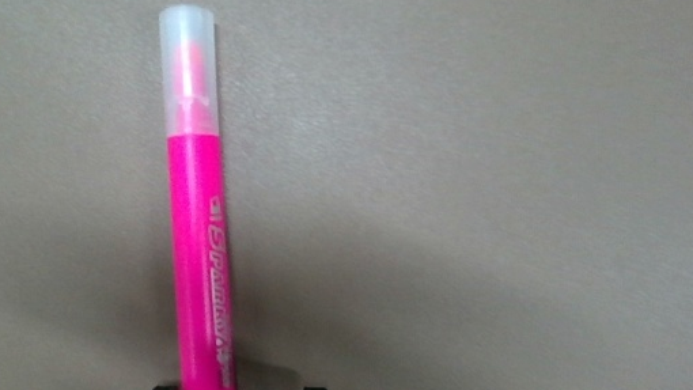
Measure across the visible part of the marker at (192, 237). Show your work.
Physical size: about 1.5 cm
Endpoints: (171, 239), (227, 235)
Size in pixels = sqrt((227 - 171)^2 + (239 - 235)^2) = 56 px
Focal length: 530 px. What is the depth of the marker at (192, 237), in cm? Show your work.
Distance from the camera = focal length * physical size / size in pixels = 530 * 1.5 / 56 = 14.2 cm
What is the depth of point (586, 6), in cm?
14.3
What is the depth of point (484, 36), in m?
0.145
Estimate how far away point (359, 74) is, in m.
0.147
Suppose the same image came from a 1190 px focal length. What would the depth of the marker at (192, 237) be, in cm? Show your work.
Distance from the camera = focal length * physical size / size in pixels = 1190 * 1.5 / 56 = 31.9 cm
